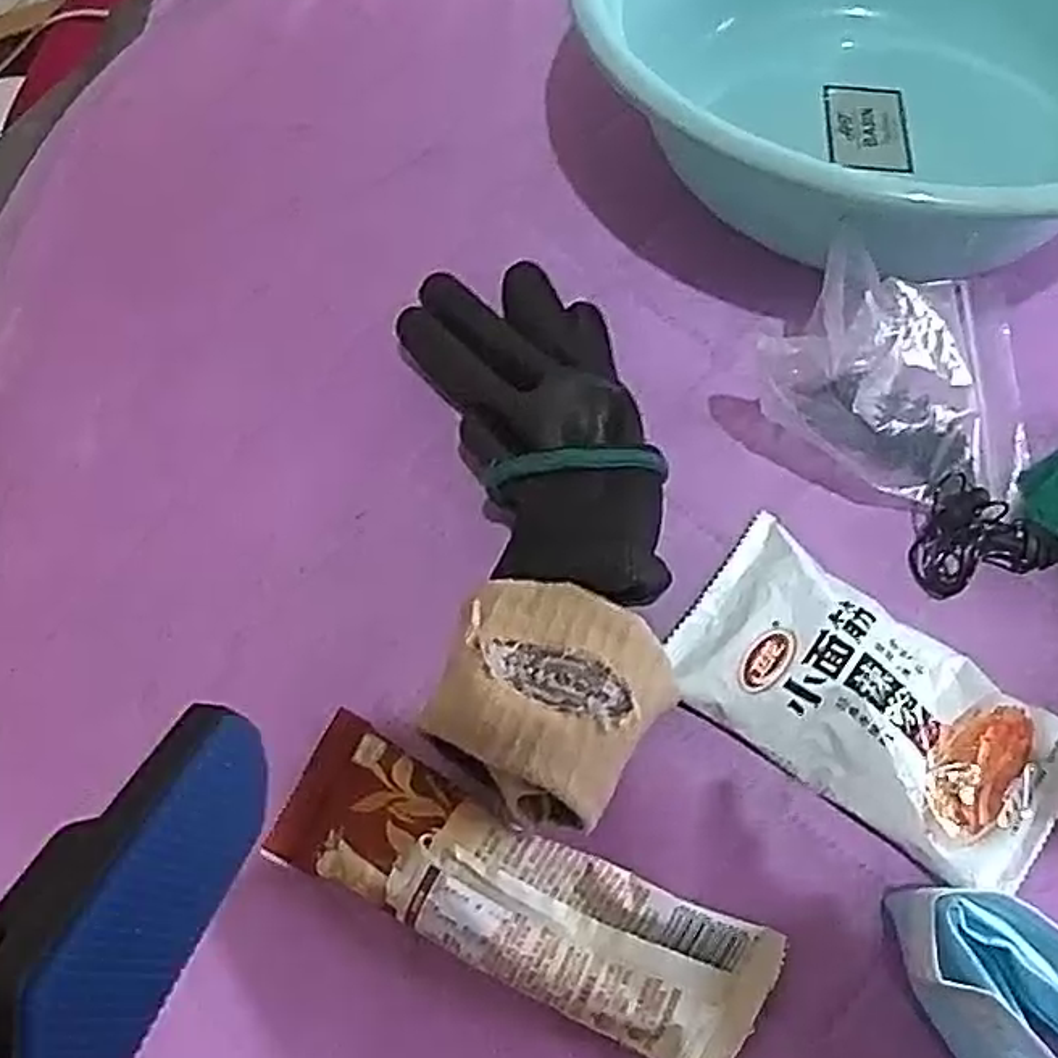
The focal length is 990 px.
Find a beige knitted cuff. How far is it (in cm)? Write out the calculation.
Location: (552, 708)
Edges: (452, 649), (641, 740)
Size in the image = √((641 − 452)² + (740 − 649)²) = 210 px
Physical size ≈ 6.2 cm
Depth = focal length × physical size ÷ size in the image = 990 × 6.2 ÷ 210 = 29.2 cm
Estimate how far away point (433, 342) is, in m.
0.358
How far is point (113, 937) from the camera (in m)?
0.074
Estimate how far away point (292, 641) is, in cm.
32.4
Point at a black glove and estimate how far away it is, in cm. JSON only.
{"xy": [552, 442], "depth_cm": 32.6}
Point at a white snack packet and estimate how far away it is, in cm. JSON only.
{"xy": [883, 700], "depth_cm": 30.0}
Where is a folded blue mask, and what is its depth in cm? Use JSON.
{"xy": [1003, 974], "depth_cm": 25.1}
